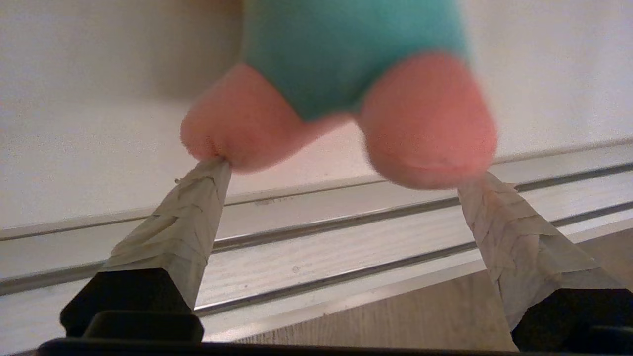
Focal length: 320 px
Tell me which of the spot at pixel (x=39, y=119) and the spot at pixel (x=601, y=68) is more distant from the lens. spot at pixel (x=601, y=68)
Of the spot at pixel (x=148, y=56) and the spot at pixel (x=259, y=244), which one is farther from the camera? spot at pixel (x=259, y=244)
camera to the spot at pixel (x=64, y=197) distance pls
I need it in millimetres. 181
Estimate the distance between the camera and the spot at pixel (x=552, y=160). I need it in millimetres. 304
